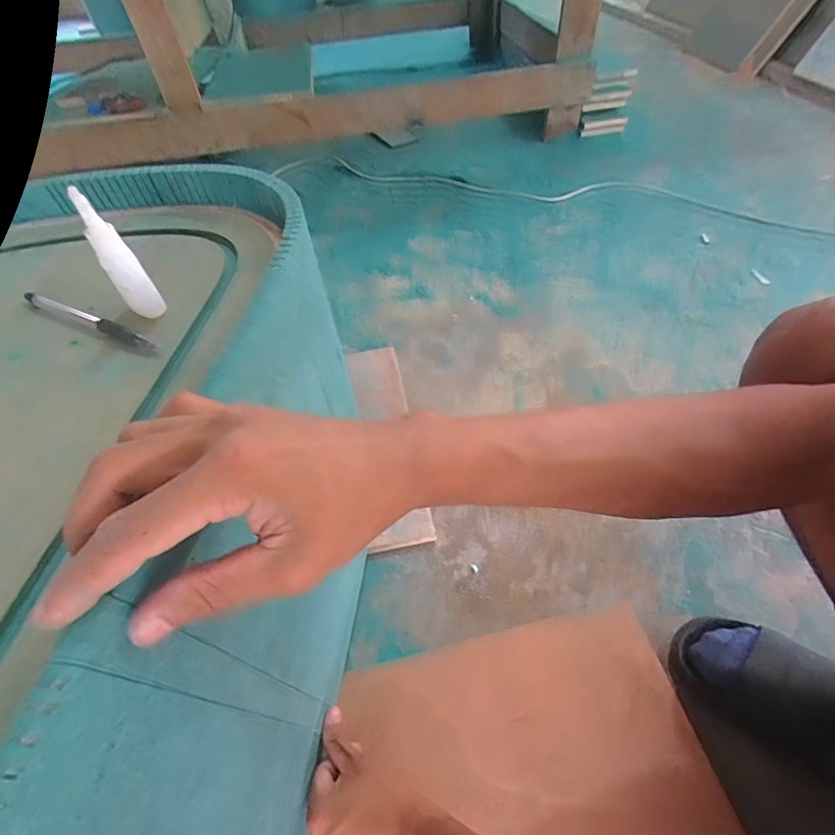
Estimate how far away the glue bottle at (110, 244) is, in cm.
29.5
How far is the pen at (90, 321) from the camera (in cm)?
32.5
